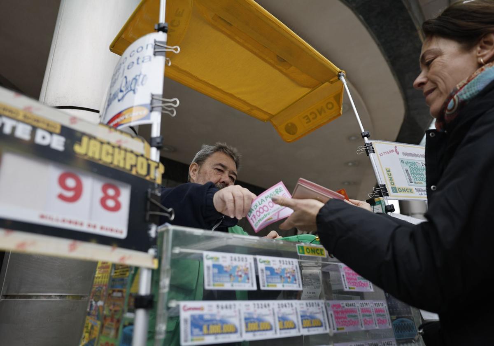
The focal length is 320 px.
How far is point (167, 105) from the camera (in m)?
1.037
